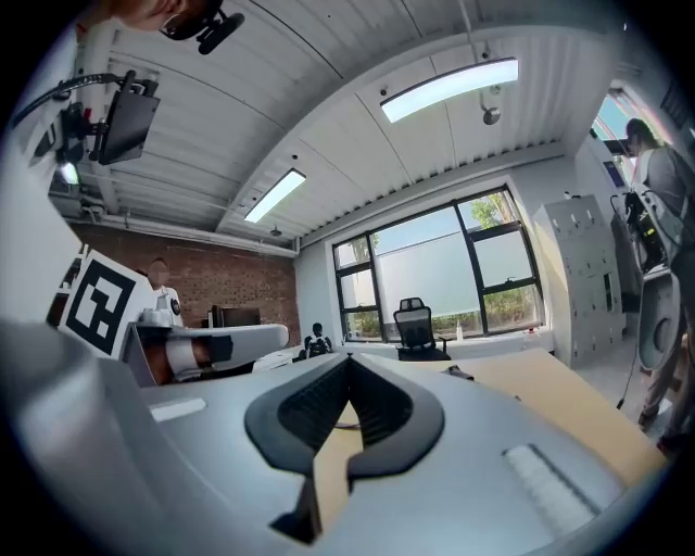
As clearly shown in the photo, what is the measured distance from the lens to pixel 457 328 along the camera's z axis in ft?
7.124

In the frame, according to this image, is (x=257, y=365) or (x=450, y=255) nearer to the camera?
(x=257, y=365)

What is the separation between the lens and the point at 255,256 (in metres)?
3.202

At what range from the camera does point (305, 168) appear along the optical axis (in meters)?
1.798

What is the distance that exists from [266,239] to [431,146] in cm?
361.3

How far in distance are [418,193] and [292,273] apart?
10.600 ft

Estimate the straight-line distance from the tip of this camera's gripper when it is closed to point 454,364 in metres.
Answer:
0.970

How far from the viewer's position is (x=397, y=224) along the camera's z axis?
2863 mm

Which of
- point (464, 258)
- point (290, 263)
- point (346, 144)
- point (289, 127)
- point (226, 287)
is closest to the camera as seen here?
point (289, 127)

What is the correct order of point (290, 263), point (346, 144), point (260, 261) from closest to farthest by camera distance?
point (346, 144)
point (260, 261)
point (290, 263)

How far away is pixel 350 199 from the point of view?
2.586m

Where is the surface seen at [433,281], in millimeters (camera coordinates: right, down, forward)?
(1312, 118, 2475)

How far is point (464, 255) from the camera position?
222.0 cm

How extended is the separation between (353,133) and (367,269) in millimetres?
2268

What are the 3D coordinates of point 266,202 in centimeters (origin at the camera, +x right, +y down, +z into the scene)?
(-104.9, -88.2, 177.4)

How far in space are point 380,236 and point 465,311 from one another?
6.472 ft

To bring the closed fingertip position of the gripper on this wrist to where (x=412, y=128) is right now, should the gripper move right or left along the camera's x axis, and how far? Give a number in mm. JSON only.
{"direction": "right", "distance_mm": 652}

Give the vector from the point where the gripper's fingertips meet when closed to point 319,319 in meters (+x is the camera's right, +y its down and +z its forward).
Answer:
(-0.685, 0.912, 3.262)

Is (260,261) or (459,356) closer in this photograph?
(459,356)

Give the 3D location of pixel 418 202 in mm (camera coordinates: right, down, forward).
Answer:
(1047, -1140, 2364)

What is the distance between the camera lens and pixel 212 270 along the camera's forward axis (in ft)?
7.976

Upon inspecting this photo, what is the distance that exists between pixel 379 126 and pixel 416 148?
0.583 metres

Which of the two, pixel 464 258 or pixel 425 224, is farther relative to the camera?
pixel 425 224

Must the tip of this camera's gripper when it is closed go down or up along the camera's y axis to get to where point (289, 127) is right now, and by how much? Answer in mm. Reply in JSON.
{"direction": "up", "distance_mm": 1371}

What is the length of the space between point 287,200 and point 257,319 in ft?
6.178

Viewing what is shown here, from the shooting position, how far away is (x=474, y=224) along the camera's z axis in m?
2.137

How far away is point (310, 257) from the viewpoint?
12.091 feet
